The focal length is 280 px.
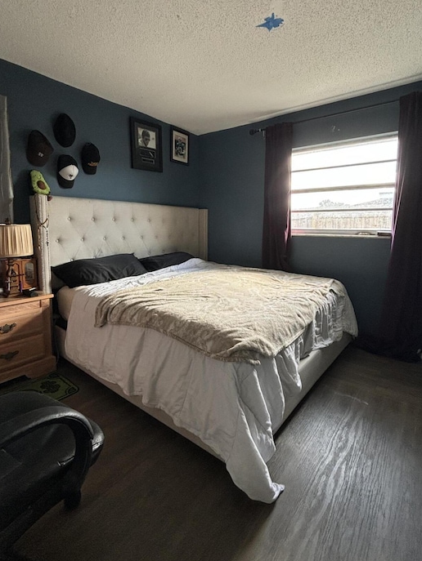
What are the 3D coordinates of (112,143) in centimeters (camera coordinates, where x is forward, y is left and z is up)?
(285, 106, 150)

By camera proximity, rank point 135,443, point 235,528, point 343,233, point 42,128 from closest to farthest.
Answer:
point 235,528 < point 135,443 < point 42,128 < point 343,233

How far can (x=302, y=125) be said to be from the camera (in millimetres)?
2888

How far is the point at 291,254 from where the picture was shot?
3216 mm

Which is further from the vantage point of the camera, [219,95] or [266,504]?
[219,95]

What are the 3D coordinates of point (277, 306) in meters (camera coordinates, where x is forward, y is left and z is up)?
(1.81, -0.44, -0.15)

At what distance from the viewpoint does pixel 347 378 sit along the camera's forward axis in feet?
7.44

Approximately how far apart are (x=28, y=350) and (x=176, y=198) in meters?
2.41

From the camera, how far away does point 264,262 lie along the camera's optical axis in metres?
3.33

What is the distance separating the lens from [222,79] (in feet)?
7.46

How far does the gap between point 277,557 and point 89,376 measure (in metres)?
1.72

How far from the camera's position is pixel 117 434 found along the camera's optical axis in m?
1.71

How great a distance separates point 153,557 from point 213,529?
9.4 inches

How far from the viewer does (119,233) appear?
118 inches

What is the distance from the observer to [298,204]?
10.3ft

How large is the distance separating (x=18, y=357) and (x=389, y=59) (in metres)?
3.57

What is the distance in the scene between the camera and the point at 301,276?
9.17 feet

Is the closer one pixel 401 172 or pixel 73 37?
pixel 73 37

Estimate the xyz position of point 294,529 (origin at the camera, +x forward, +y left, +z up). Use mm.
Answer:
(1213, -337, -991)

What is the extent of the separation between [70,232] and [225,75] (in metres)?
1.98

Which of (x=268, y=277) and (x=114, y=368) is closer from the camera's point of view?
(x=114, y=368)

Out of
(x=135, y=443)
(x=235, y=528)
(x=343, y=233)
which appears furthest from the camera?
(x=343, y=233)

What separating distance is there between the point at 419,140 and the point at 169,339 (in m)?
2.63
